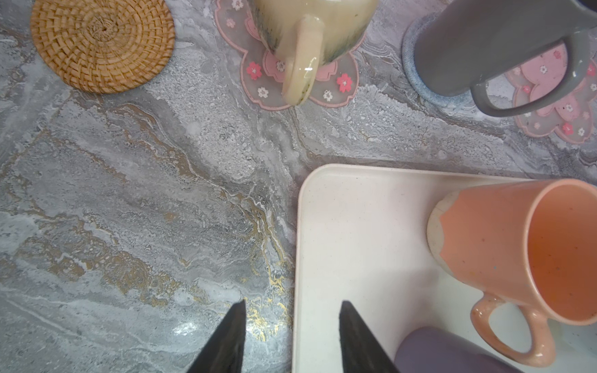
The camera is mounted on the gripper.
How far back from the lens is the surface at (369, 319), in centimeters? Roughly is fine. Depth: 22 cm.
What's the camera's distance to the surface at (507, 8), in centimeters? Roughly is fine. 17 cm.
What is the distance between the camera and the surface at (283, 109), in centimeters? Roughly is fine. It's about 22 cm away.
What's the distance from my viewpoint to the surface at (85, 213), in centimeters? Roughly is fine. I'd estimate 18 cm.
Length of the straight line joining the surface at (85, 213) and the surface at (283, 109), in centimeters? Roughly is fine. It's about 19 cm.
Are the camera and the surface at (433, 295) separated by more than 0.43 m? No.
